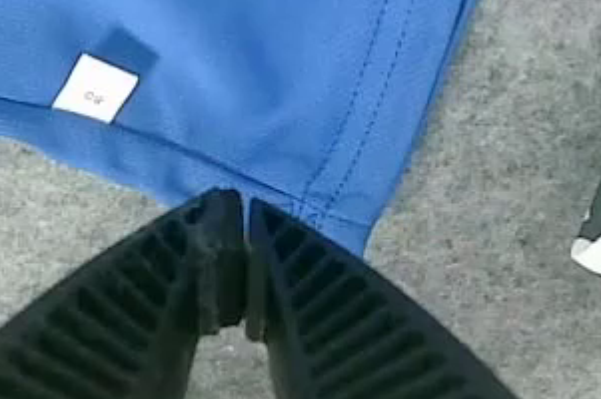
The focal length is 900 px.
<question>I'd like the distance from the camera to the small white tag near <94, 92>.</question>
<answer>214mm</answer>
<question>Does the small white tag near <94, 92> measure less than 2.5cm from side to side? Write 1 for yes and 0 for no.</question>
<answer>1</answer>
